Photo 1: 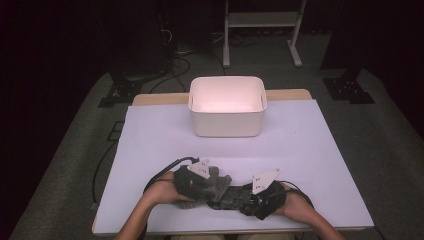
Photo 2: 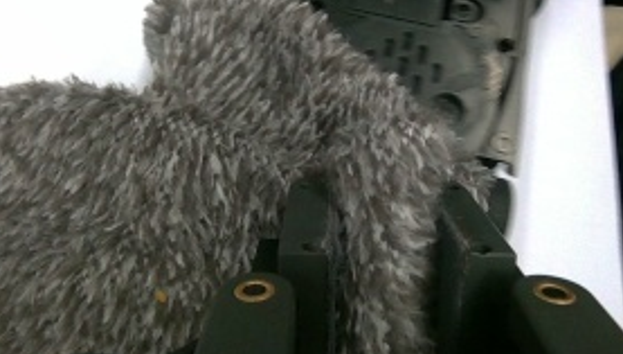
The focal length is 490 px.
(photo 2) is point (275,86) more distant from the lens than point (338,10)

No

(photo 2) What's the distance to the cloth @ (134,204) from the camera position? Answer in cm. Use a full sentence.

The camera's distance to the cloth @ (134,204) comes out to 9.5 centimeters.

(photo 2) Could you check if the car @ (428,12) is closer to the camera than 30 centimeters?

Yes

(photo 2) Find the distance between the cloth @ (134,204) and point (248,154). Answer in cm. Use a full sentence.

The cloth @ (134,204) and point (248,154) sit about 2.4 centimeters from each other.

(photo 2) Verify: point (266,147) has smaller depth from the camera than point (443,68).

Yes

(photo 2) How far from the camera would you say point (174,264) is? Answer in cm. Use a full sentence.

Point (174,264) is at a depth of 9.2 centimeters.

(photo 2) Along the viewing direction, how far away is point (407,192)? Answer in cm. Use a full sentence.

From the look of it, point (407,192) is 8.4 centimeters from the camera.

